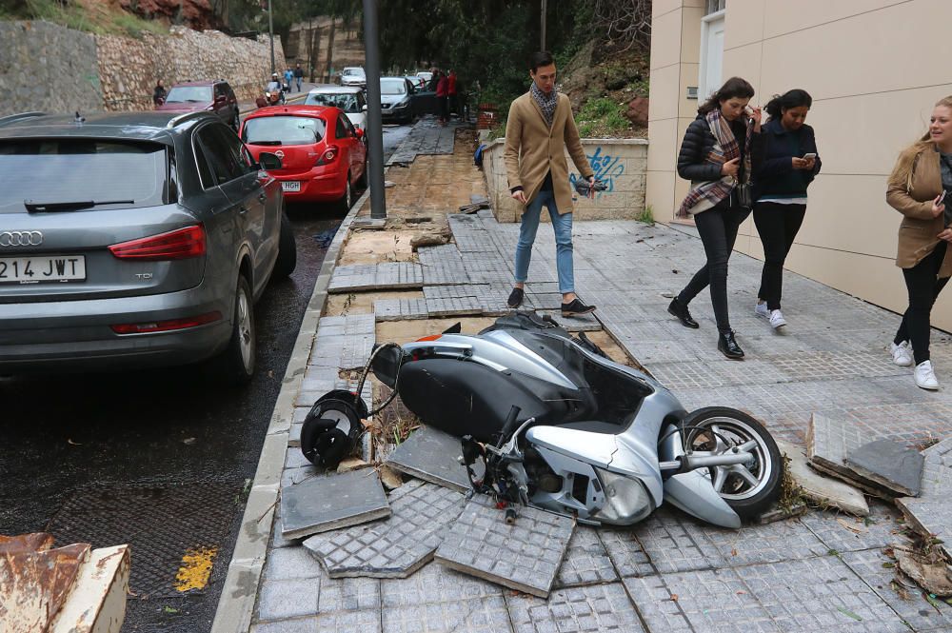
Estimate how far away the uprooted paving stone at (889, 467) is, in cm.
351.0
